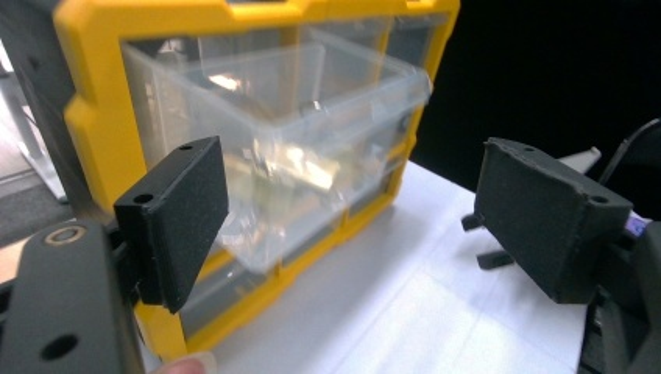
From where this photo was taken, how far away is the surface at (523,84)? Depth: 116.1 cm.
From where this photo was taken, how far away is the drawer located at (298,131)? Depth: 11.7 cm.
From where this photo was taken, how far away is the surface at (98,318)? Depth: 4.9 cm.
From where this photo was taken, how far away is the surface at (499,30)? Depth: 113.9 cm.
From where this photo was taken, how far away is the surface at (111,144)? Depth: 15.8 cm.
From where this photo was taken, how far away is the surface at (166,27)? Depth: 15.4 cm.
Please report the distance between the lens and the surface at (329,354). I'd say 35.0 cm.
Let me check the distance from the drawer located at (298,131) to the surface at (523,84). The distance is about 128.8 cm.
